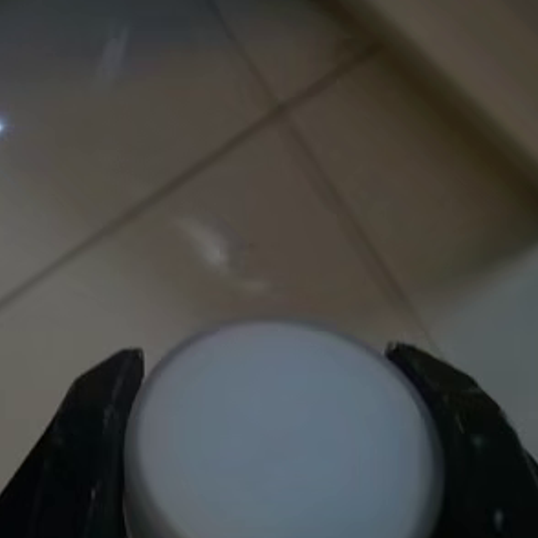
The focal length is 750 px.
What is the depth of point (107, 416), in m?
0.08
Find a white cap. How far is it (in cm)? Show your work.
Position in the image: (277, 447)
Endpoints: (126, 471), (439, 502)
Apparent size = sqrt((439 - 126)^2 + (502 - 471)^2) = 315 px
Actual size ≈ 3.3 cm
Depth = focal length * actual size / apparent size = 750 * 3.3 / 315 = 7.9 cm
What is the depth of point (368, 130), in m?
0.78
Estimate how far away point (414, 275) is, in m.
0.78
